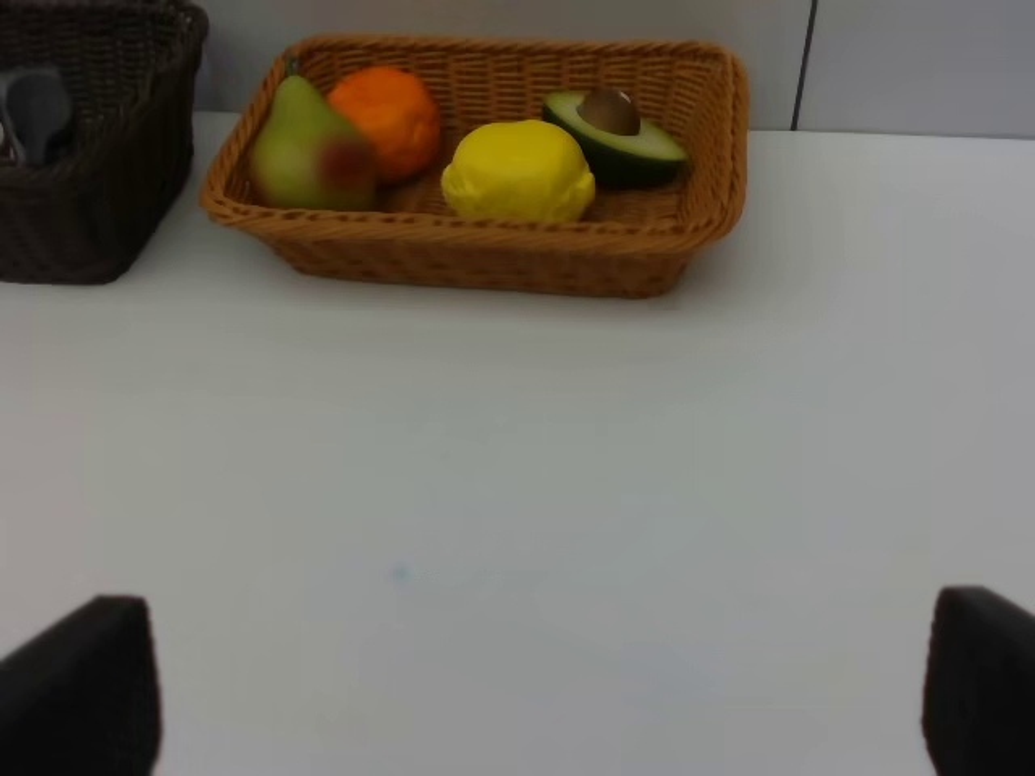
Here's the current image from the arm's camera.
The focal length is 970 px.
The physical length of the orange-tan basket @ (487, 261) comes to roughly 29.4 centimeters.
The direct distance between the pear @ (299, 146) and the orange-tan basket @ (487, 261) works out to 12.0 centimeters.
